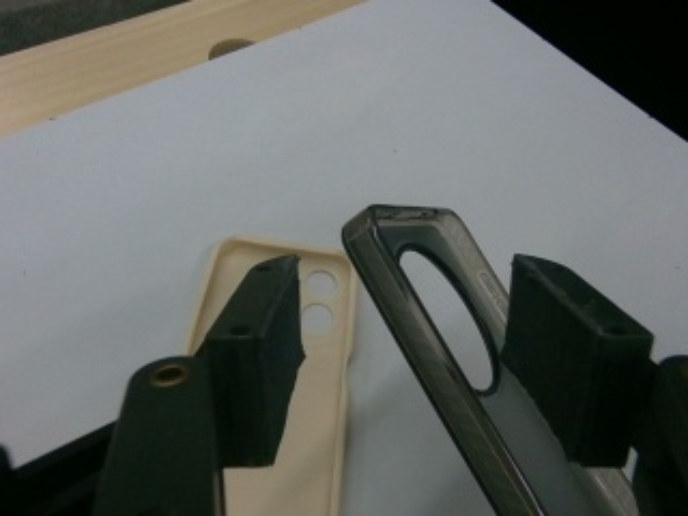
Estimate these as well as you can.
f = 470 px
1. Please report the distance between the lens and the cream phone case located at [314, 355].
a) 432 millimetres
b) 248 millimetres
b) 248 millimetres
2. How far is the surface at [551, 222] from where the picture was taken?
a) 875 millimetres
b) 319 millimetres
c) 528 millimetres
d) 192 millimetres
b) 319 millimetres
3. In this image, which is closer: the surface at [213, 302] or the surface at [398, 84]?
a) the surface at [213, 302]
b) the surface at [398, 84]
a) the surface at [213, 302]
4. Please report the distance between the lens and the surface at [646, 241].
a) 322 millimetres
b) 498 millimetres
a) 322 millimetres
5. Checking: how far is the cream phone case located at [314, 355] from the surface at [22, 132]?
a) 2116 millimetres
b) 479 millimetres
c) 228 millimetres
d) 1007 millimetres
c) 228 millimetres
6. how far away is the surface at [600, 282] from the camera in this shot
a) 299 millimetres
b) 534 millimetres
a) 299 millimetres
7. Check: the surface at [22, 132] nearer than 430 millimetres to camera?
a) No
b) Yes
b) Yes
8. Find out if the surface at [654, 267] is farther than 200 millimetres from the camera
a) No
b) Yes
b) Yes
